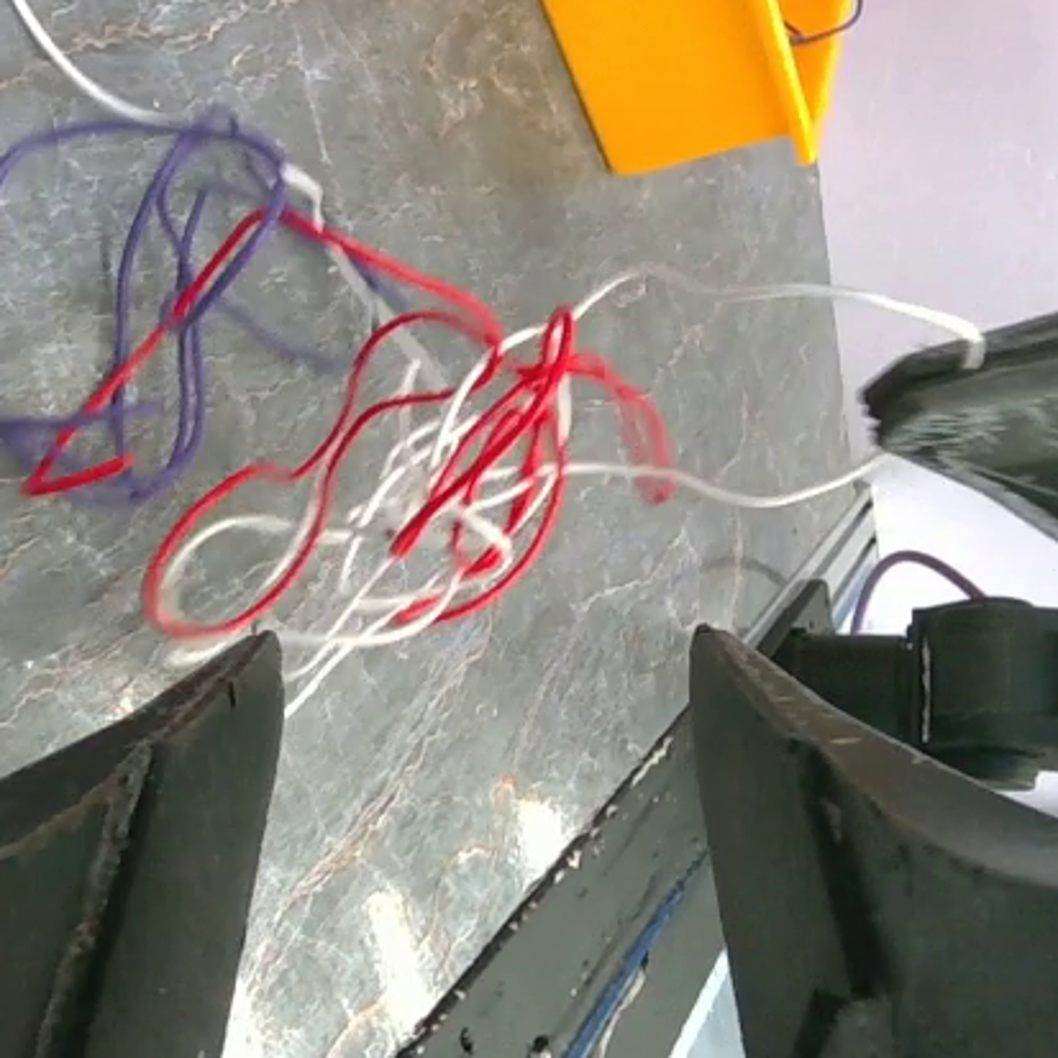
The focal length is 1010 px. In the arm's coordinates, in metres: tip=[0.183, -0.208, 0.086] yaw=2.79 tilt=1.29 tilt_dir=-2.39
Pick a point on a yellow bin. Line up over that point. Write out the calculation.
Yellow bin: pixel (672, 3)
Spot straight below the gripper: (126, 669)
Gap right in the image ~ 0.162 m
Gap up in the image ~ 0.223 m
Image right, in the arm's axes = (cos(yaw), sin(yaw)) = (cos(2.79), sin(2.79)) = (-0.939, 0.344)
Image up, in the arm's axes = (-sin(yaw), cos(yaw)) = (-0.344, -0.939)
Move = gap right * image right + gap up * image up = 0.162 * (-0.939, 0.344) + 0.223 * (-0.344, -0.939) = (-0.229, -0.154) m
Goal = tip + move = (0.183, -0.208) + (-0.229, -0.154) = (-0.046, -0.362) m
Length of the move = sqrt((-0.229)**2 + (-0.154)**2) = 0.276 m
Lined up already (within 0.02 m)? 0.276 >= 0.02, so no
